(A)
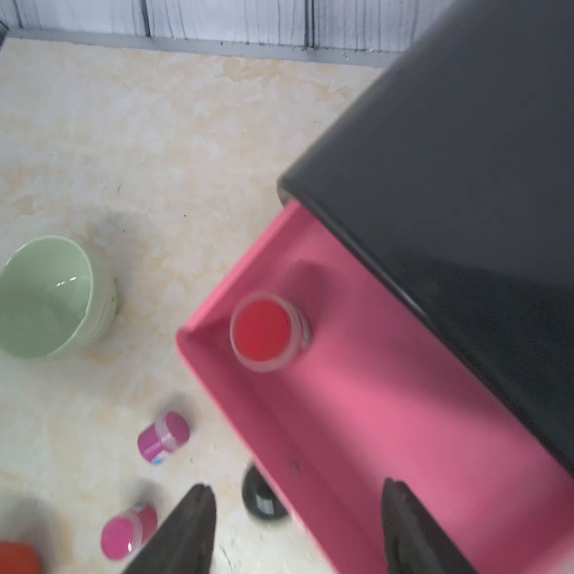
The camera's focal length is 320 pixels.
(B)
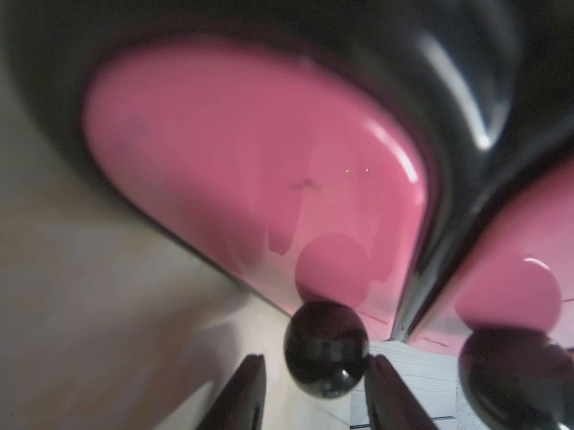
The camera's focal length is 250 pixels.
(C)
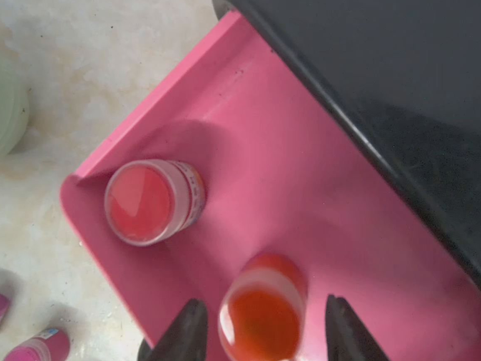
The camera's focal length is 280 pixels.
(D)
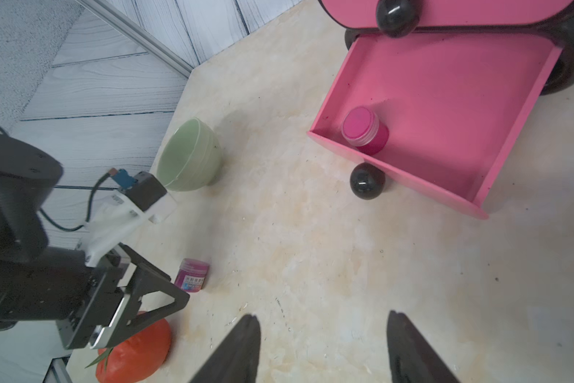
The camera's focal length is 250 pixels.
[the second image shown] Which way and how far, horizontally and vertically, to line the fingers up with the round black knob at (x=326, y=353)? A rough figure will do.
right by 6 mm; up by 15 mm
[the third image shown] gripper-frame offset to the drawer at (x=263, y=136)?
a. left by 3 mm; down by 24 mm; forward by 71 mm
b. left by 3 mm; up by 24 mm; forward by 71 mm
b.
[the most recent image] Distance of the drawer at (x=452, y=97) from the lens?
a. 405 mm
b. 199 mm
b.
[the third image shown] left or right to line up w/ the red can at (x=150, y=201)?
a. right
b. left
b.
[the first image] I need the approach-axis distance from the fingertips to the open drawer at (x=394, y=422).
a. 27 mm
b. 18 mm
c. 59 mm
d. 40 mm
c.
